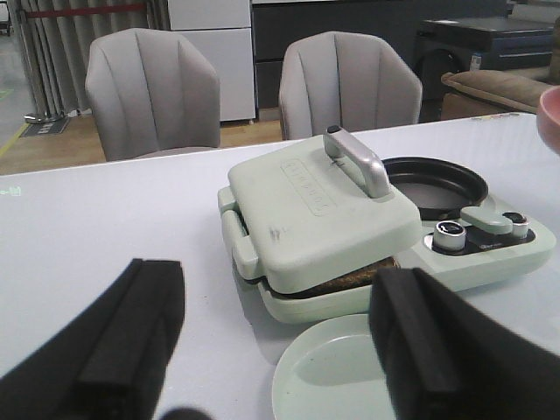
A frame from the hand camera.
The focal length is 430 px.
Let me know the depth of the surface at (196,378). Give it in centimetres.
40.7
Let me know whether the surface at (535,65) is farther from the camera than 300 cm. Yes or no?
No
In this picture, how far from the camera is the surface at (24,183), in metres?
0.813
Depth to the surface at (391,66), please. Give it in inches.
55.9
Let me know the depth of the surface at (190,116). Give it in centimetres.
174.4
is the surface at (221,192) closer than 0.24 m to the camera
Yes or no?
No
